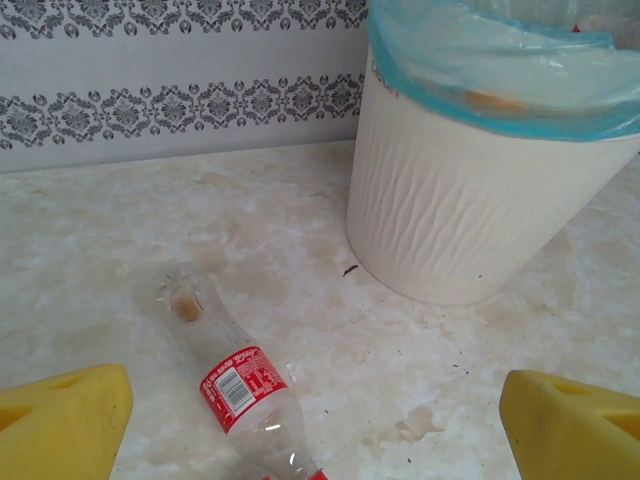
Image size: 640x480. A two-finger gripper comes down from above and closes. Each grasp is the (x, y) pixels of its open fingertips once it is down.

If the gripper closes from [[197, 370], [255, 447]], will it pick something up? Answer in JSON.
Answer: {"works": true}

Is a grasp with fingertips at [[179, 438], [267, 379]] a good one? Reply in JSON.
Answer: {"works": false, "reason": "finger_hits_object"}

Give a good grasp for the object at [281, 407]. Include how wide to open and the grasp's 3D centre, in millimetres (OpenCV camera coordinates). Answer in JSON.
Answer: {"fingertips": [[193, 390], [298, 394]], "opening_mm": 90, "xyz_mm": [-57, 128, 338]}

